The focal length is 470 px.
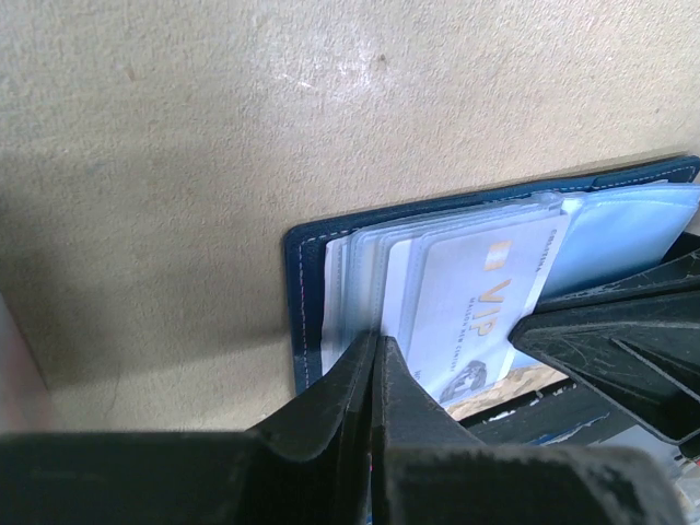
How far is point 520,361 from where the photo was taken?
0.199m

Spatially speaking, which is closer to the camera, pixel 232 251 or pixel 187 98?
pixel 187 98

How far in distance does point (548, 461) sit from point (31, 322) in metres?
0.115

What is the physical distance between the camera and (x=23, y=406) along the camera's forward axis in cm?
9.9

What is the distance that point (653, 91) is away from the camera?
0.138m

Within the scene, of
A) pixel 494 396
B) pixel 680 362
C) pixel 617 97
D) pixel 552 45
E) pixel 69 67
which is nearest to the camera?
pixel 69 67

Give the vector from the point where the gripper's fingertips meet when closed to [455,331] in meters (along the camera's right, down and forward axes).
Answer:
(0.029, -0.001, 0.013)

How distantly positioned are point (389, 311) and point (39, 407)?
0.088 m

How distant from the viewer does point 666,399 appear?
6.81 inches

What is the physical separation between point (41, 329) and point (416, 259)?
9.1 cm

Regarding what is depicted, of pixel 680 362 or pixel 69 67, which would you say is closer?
pixel 69 67

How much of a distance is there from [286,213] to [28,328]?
0.061 m

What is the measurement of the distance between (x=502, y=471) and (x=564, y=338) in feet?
0.510

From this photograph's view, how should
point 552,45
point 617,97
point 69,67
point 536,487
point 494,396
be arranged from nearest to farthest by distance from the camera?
point 536,487, point 69,67, point 552,45, point 617,97, point 494,396

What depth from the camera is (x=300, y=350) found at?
0.147 m

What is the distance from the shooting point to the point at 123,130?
9.1 cm

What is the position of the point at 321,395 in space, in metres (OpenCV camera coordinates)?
(-0.006, 0.026, 0.094)

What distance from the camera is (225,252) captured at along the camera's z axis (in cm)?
11.7

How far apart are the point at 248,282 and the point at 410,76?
65mm

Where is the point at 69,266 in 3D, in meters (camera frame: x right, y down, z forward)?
(-0.058, 0.001, 0.104)

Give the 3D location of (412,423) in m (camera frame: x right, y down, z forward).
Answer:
(0.011, 0.027, 0.079)

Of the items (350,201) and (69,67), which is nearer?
(69,67)

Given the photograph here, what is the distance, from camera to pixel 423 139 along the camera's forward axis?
0.117 meters

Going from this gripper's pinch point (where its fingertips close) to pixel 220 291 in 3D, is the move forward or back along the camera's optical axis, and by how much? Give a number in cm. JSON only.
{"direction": "back", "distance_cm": 2.4}

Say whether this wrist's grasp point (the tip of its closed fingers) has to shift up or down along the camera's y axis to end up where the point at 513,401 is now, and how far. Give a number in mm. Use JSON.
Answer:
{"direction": "down", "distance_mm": 54}

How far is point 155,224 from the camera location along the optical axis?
0.347ft

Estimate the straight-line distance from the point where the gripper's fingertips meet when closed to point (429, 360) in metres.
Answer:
0.029
